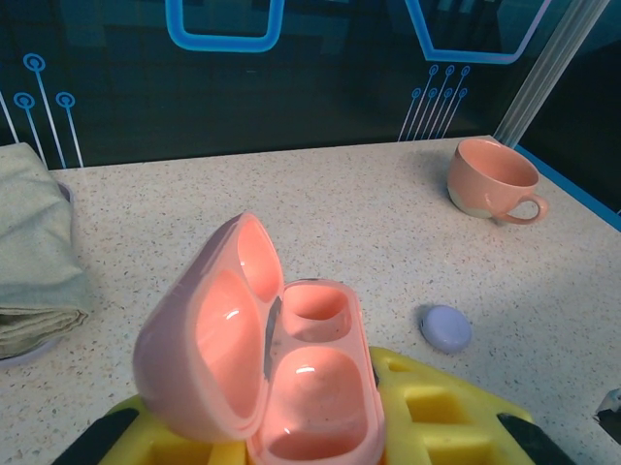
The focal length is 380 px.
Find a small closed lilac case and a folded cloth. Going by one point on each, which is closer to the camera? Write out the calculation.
Small closed lilac case: pixel (444, 327), depth ≈ 36.5 cm
Folded cloth: pixel (29, 246), depth ≈ 31.2 cm
Depths: 31.2 < 36.5
Answer: folded cloth
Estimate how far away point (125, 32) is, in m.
0.390
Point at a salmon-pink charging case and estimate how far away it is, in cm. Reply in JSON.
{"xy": [310, 388], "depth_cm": 7.2}
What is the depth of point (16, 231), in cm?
32.4
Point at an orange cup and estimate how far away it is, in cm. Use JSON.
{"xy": [489, 181], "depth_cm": 48.0}
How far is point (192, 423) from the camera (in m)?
0.055
